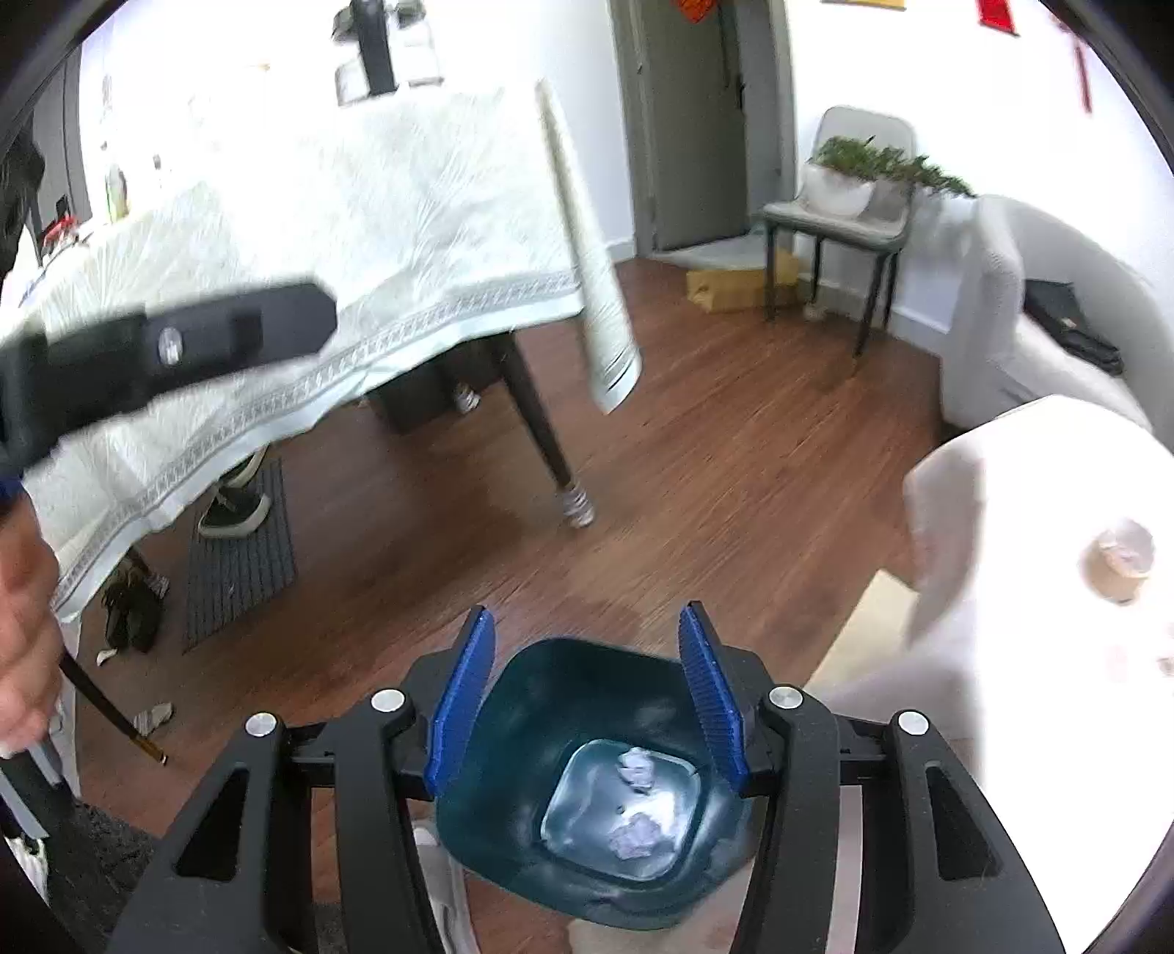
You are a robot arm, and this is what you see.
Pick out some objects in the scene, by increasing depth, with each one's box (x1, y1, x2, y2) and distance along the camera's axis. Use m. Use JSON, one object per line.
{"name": "crumpled white tissue", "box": [608, 812, 666, 860], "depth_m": 0.429}
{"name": "dark green trash bin", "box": [437, 638, 762, 930], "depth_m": 0.496}
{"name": "gray floor mat", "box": [183, 459, 296, 652], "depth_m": 0.821}
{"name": "green potted plant", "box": [804, 136, 974, 218], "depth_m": 0.849}
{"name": "gray chair", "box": [761, 106, 916, 358], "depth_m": 0.868}
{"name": "black shoe", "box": [197, 487, 271, 539], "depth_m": 0.919}
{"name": "black shoe", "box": [220, 445, 268, 489], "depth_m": 1.043}
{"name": "cardboard box", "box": [686, 252, 800, 313], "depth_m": 1.445}

